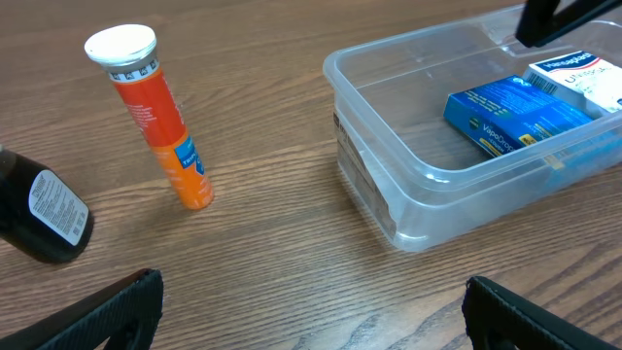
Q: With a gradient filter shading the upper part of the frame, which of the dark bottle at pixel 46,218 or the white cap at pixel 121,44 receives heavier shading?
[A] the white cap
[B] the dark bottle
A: A
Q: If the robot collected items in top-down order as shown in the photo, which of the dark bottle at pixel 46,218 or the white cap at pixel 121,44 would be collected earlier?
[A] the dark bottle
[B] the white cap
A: B
